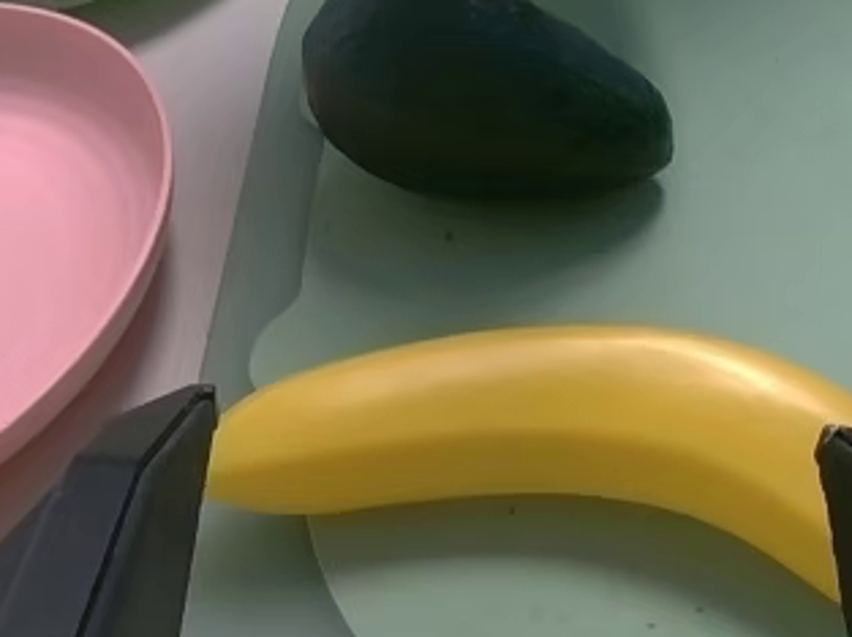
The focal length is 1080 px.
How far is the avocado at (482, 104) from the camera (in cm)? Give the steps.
True span ≈ 4.9 cm
Edges: (438, 194), (533, 4)
Span in the image = √((533 - 438)² + (194 - 4)²) = 212 px
Distance from the camera = focal length · true span / span in the image = 1080 · 4.9 / 212 = 25.0 cm
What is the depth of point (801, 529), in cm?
18.4
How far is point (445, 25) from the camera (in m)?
0.242
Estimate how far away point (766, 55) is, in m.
0.291
